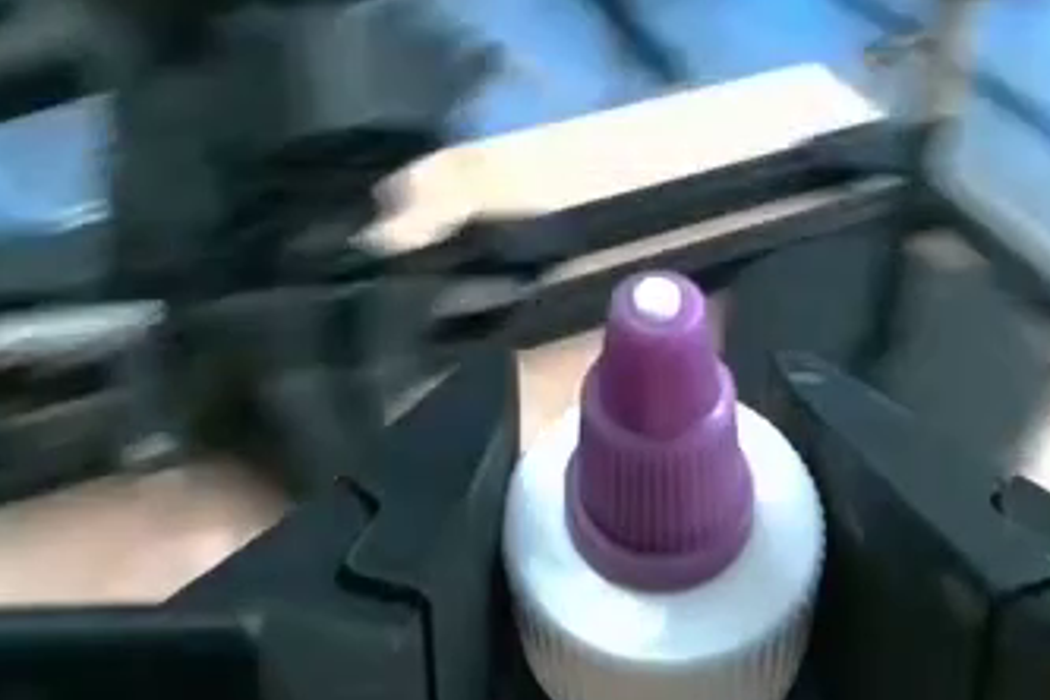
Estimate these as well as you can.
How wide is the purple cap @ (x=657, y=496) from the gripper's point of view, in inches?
0.5 inches

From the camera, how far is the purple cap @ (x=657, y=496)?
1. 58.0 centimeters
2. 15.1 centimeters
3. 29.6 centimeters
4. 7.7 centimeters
4.

